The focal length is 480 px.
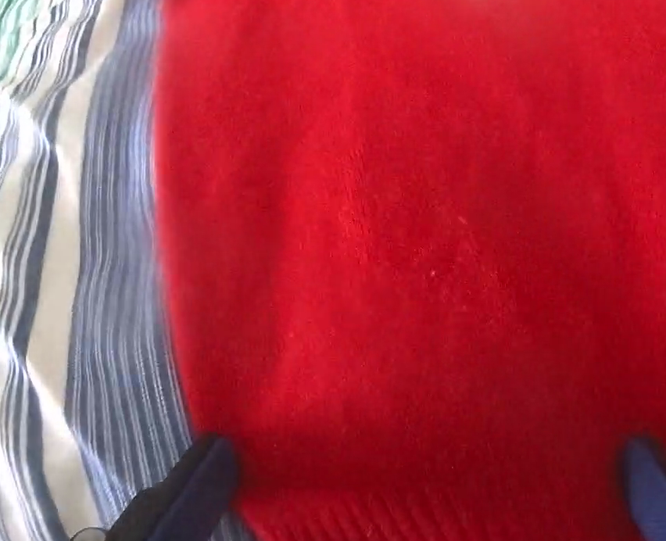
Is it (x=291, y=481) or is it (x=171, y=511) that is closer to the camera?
(x=171, y=511)

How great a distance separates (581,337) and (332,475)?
2.47 inches

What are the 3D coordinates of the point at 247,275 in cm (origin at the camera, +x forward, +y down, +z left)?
(12.0, 0.1, 2.2)

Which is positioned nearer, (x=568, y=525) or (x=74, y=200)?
(x=568, y=525)

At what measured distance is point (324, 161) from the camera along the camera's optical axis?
126 mm

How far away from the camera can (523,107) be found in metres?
0.12

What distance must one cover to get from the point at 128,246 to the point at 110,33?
131mm

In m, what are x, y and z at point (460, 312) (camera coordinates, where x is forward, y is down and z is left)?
(0.102, 0.009, -0.028)

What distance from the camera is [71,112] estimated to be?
0.17 meters

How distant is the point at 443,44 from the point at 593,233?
0.239 ft

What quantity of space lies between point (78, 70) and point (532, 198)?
19.8cm

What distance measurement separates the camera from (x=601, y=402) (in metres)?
0.09

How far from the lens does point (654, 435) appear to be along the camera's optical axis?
8.2cm

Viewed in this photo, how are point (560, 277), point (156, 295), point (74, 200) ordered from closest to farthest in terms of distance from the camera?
point (560, 277), point (156, 295), point (74, 200)

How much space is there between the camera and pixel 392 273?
10.9cm

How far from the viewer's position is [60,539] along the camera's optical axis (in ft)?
0.35

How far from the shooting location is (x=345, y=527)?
94mm

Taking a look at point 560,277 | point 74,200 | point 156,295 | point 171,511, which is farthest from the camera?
point 74,200

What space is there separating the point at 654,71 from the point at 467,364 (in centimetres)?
10.5

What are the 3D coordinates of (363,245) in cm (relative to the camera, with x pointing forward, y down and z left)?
(11.3, -0.6, -0.7)

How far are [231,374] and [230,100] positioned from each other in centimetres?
8.5

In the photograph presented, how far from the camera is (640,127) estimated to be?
0.11 metres
